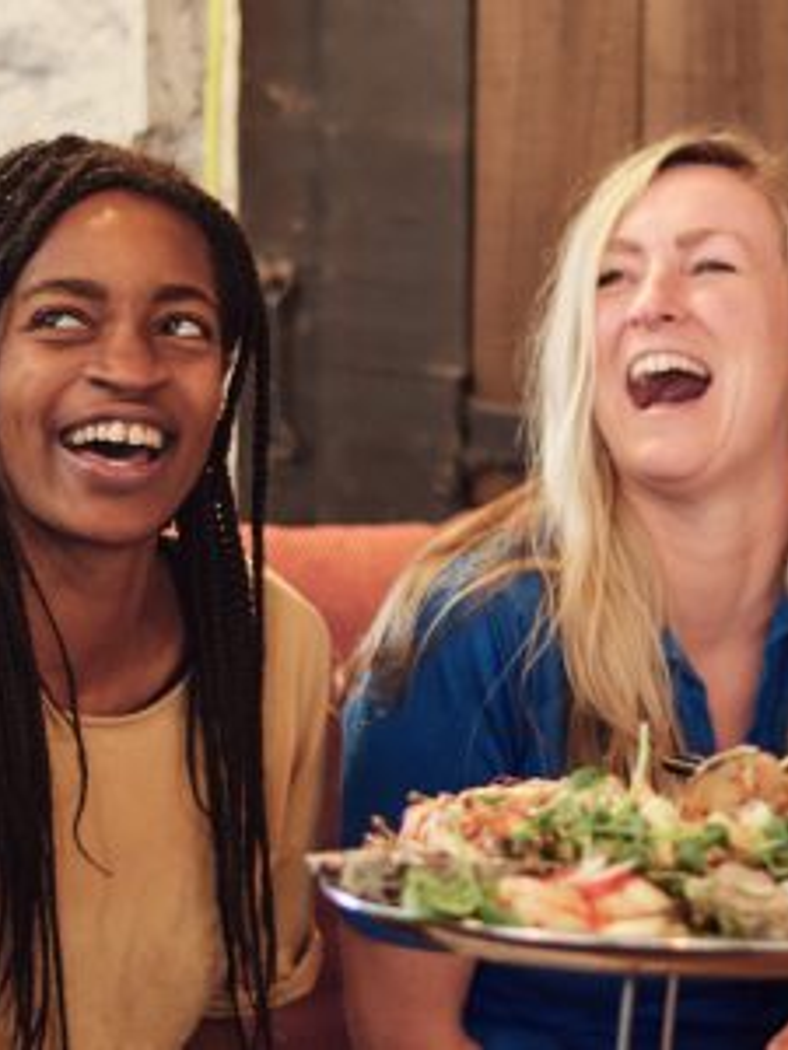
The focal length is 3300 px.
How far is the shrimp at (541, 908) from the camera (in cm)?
194.1
